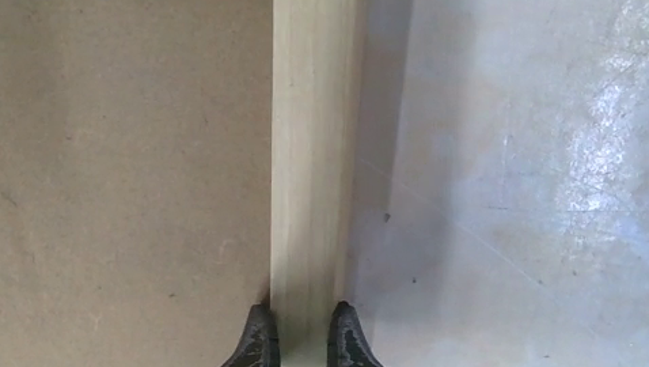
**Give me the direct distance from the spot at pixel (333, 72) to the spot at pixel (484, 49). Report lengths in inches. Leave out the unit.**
1.2

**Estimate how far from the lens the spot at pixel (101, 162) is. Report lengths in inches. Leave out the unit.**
5.5

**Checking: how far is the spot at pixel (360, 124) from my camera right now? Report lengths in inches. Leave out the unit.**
5.1

